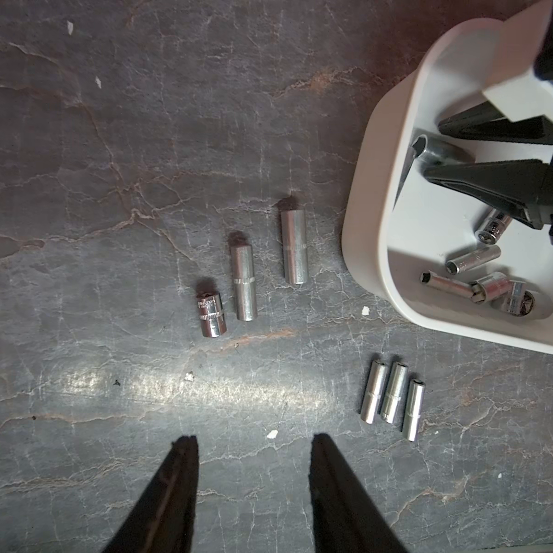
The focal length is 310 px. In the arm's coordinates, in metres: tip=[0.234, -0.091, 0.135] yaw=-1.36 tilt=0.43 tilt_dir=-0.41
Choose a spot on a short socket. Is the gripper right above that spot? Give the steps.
Short socket: at (211, 315)
Where the gripper would land: (208, 334)
Gap right in the picture ≈ 0.003 m
Gap up in the picture ≈ 0.012 m
Picture right, in the arm's axes = (cos(yaw), sin(yaw)) = (cos(-1.36), sin(-1.36)) = (0.209, -0.978)
Picture up, in the arm's axes = (-sin(yaw), cos(yaw)) = (0.978, 0.209)
Move = gap right × picture right + gap up × picture up = 0.003 × (0.209, -0.978) + 0.012 × (0.978, 0.209) = (0.012, 0.000) m
Target = tip + move = (0.234, -0.091) + (0.012, 0.000) = (0.246, -0.091) m
Length of the move = √(0.012² + 0.000²) = 0.012 m
Lined up (within 0.02 m)? 0.012 < 0.02, so yes
